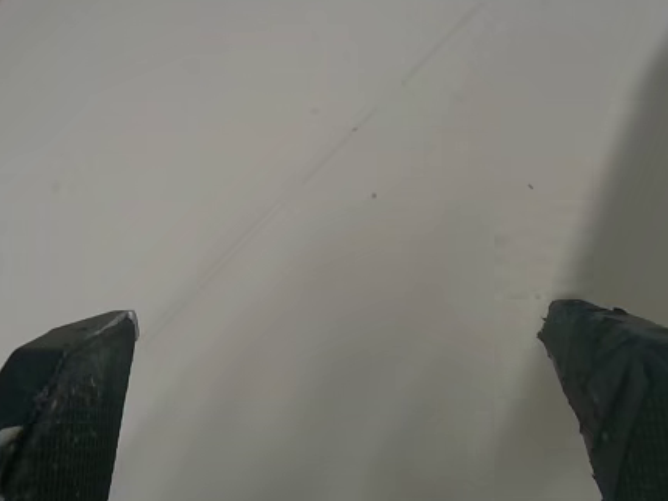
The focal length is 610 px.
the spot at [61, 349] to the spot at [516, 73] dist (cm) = 23
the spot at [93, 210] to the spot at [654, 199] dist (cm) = 21
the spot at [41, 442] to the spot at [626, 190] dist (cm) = 22
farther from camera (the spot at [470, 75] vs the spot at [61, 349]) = spot at [470, 75]
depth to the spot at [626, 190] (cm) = 22
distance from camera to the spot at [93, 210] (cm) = 24
